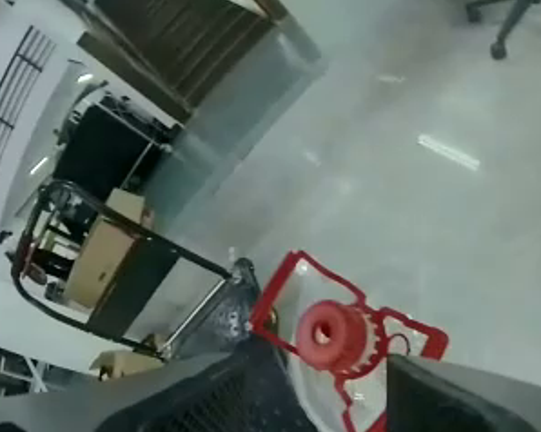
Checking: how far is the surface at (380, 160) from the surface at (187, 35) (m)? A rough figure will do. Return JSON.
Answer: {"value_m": 3.1}
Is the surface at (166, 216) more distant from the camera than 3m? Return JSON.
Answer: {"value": false}
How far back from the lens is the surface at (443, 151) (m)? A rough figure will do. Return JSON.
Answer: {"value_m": 0.8}
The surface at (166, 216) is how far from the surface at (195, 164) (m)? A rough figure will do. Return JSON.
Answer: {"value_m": 0.4}
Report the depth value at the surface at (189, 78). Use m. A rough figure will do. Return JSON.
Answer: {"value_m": 2.8}
